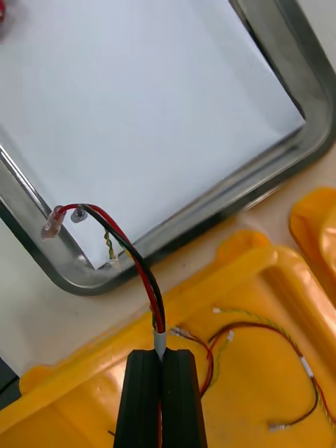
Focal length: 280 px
<question>what is distance of point (320, 64) to the camera
a) 357 millimeters
b) 180 millimeters
c) 706 millimeters</question>
<answer>b) 180 millimeters</answer>
<question>Which is further into the scene, point (24, 432) or point (190, 64)?
a) point (24, 432)
b) point (190, 64)</question>
<answer>a) point (24, 432)</answer>
<question>For this photo, is point (60, 235) or point (293, 160) closer to the camera?
a) point (60, 235)
b) point (293, 160)</question>
<answer>b) point (293, 160)</answer>
<question>Is distance camera to point (43, 390) smaller than 400 millimeters?
a) Yes
b) No</question>
<answer>a) Yes</answer>
<question>Looking at this photo, what's the depth of point (198, 179)?
a) 108 millimeters
b) 487 millimeters
c) 230 millimeters
d) 1033 millimeters</question>
<answer>c) 230 millimeters</answer>
